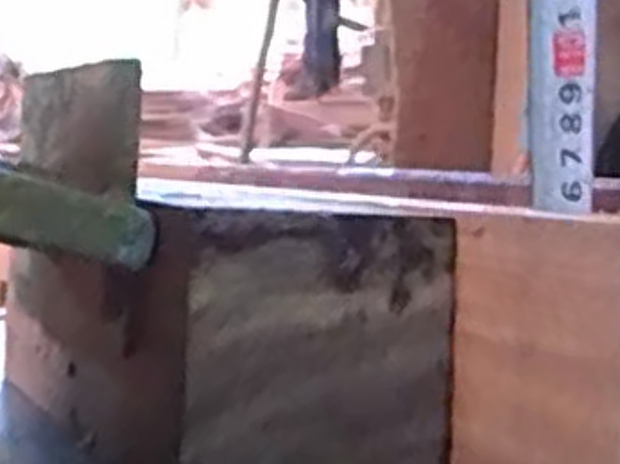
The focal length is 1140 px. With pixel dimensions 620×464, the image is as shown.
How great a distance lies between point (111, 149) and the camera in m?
0.304

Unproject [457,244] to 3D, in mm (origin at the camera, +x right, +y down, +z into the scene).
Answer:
(39, 3, 301)

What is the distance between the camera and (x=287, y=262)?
28.2cm

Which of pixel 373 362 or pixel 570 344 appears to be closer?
pixel 570 344

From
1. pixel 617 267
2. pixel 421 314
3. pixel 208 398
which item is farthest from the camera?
pixel 421 314

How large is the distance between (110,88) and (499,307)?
0.118 metres

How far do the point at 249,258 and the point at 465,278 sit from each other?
0.193 ft

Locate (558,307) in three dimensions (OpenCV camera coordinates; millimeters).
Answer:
(58, 17, 268)

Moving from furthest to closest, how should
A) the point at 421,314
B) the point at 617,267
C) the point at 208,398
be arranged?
the point at 421,314 > the point at 208,398 > the point at 617,267

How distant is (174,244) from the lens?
0.901ft

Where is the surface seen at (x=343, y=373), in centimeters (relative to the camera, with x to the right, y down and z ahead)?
(0.8, 3.5, 28.8)

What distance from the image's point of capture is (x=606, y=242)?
251 millimetres

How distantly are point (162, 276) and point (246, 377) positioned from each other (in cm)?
3.2

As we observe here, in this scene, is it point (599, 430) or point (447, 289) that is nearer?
point (599, 430)

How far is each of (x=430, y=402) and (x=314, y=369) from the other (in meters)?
0.036

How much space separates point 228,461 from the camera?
0.274 m

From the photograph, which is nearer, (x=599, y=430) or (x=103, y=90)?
(x=599, y=430)

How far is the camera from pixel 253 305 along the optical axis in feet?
0.917

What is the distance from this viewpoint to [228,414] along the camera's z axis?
27.5cm

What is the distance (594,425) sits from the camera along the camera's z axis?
0.255m

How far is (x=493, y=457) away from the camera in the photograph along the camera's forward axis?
0.938ft

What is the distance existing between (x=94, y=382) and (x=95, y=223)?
7.1 centimetres
